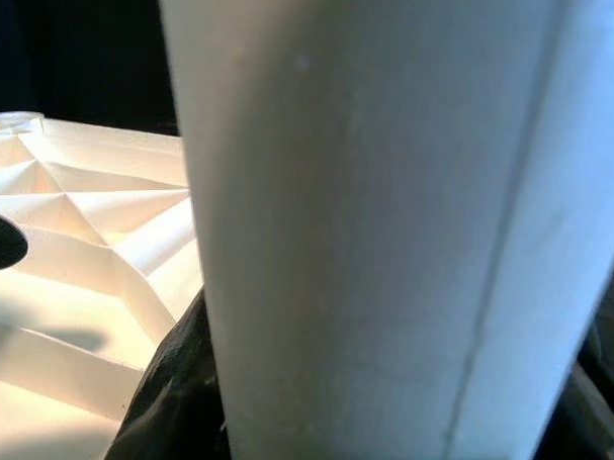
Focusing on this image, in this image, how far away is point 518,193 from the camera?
0.143ft

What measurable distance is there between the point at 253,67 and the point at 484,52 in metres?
0.022

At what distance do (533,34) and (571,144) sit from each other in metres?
0.012

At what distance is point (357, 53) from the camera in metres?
0.038

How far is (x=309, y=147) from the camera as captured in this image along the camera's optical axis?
0.042 m

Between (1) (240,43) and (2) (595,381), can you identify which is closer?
(1) (240,43)

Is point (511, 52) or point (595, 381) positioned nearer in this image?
point (511, 52)

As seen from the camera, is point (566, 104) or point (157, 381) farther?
point (157, 381)

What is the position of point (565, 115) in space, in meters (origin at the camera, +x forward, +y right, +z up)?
(0.041, 0.026, 0.012)

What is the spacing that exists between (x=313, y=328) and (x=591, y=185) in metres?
0.036

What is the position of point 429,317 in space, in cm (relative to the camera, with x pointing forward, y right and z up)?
(5.0, 1.5, -1.1)

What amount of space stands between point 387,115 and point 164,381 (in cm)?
5.0

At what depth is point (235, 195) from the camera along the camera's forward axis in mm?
48

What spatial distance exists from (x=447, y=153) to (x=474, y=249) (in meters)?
0.012

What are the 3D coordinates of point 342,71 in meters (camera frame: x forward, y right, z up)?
(0.039, 0.003, 0.015)

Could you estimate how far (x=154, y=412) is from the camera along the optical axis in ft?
0.193

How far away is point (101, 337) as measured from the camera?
6.55 inches

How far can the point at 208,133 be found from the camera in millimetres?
47

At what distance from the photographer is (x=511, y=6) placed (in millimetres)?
36

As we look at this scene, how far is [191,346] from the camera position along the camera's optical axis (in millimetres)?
66

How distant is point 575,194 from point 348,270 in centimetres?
2.7
